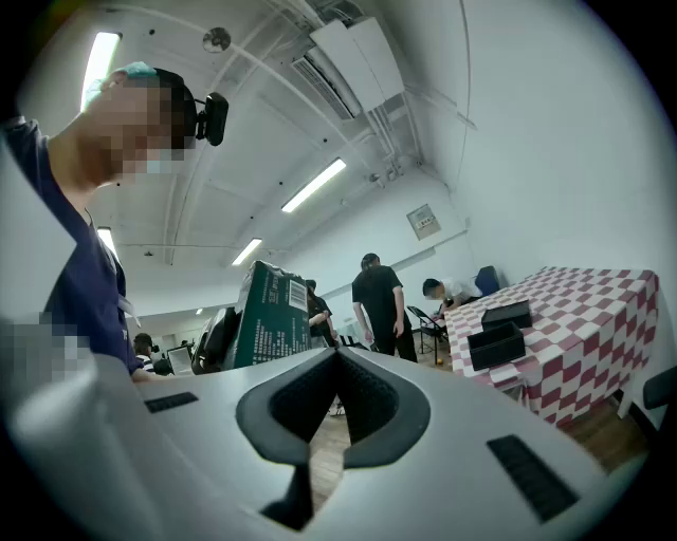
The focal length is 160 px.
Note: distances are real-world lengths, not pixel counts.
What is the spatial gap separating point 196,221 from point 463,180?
4.591 metres

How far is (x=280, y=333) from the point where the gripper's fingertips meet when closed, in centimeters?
6.4

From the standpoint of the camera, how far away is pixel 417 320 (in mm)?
2905

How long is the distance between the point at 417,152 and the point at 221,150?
123.31 inches

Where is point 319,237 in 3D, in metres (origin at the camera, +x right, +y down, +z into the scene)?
(-0.462, -0.797, 3.872)

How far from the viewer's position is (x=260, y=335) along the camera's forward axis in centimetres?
13.0

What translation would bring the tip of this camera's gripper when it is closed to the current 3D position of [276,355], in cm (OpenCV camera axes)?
(-4.9, 2.5, 2.2)

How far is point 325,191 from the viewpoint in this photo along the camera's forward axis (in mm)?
3071

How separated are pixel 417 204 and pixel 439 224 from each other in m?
0.569

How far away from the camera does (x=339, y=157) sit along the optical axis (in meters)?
1.831

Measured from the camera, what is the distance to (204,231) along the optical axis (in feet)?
9.340

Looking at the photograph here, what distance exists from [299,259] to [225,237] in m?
1.951

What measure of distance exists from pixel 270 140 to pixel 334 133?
0.943 m

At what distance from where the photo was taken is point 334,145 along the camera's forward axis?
2.161 m

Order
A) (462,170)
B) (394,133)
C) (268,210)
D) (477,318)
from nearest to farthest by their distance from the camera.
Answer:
(477,318) < (462,170) < (394,133) < (268,210)

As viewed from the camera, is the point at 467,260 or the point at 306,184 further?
the point at 467,260

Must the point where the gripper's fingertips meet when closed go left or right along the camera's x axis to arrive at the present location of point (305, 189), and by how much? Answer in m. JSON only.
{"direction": "left", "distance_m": 0.483}

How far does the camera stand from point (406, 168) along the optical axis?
2.720m

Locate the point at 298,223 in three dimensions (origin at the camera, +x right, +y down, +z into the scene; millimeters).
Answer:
(-980, -1132, 3778)

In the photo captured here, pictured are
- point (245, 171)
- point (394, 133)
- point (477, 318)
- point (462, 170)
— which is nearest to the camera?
point (477, 318)

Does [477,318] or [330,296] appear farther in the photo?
[330,296]

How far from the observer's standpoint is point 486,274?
5.835 feet

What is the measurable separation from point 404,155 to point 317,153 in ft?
5.026

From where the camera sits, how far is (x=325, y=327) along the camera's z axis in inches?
92.15

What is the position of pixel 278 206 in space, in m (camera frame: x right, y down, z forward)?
(-1.213, -1.275, 2.996)

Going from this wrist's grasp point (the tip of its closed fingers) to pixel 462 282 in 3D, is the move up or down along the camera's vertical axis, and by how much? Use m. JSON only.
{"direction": "down", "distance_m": 0.115}

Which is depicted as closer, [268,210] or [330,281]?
[268,210]
